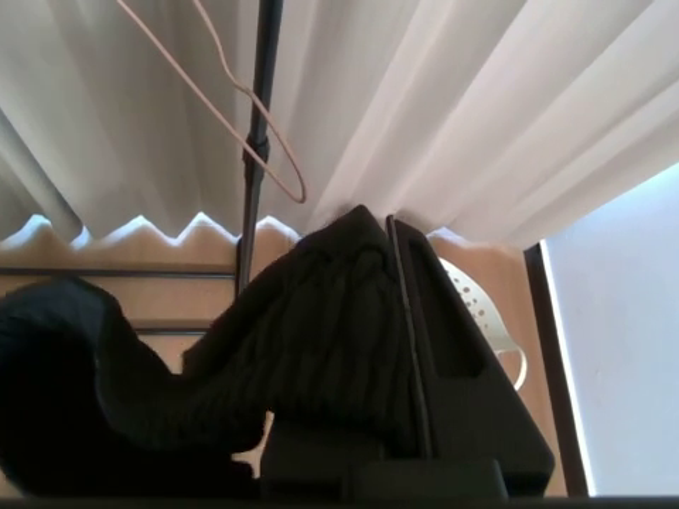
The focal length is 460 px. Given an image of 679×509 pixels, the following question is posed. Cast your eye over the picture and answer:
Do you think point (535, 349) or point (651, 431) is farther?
point (535, 349)

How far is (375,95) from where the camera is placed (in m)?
0.728

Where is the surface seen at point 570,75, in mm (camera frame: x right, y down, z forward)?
(373, -289, 730)

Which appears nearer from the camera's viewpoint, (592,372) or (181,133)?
(181,133)

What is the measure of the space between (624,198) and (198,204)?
1.139 metres

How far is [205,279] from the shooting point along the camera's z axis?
128.7 cm

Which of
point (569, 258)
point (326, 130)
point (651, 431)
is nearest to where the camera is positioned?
point (326, 130)

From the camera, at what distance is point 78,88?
0.781 m

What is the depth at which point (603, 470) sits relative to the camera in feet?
3.978

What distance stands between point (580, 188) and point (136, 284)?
1.198 meters

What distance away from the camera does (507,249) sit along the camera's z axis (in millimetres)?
1544

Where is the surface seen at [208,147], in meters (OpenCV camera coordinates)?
(-0.276, -0.225, 0.964)

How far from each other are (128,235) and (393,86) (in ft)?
2.956

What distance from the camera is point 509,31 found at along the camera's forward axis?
2.072ft

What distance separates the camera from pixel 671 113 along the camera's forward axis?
85.0cm

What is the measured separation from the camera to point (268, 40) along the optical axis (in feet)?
1.250

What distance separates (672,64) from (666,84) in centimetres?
5.3

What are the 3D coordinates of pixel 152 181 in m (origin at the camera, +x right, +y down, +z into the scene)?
(-0.414, -0.161, 1.009)

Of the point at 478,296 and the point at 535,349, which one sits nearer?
the point at 478,296

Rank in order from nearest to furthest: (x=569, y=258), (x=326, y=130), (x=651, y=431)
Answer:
(x=326, y=130)
(x=651, y=431)
(x=569, y=258)

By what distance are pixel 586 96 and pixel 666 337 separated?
64.1 centimetres

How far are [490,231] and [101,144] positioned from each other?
1.100 meters

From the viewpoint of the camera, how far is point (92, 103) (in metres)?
0.826
